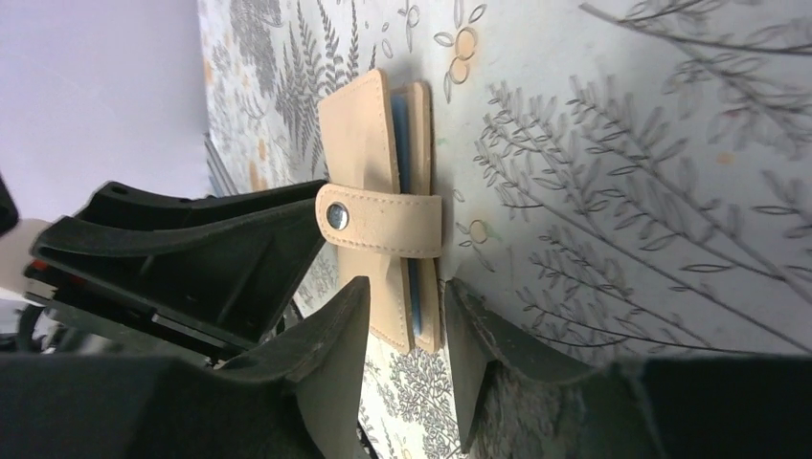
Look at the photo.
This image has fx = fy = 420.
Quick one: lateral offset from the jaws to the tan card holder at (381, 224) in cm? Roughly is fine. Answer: 1 cm left, more or less.
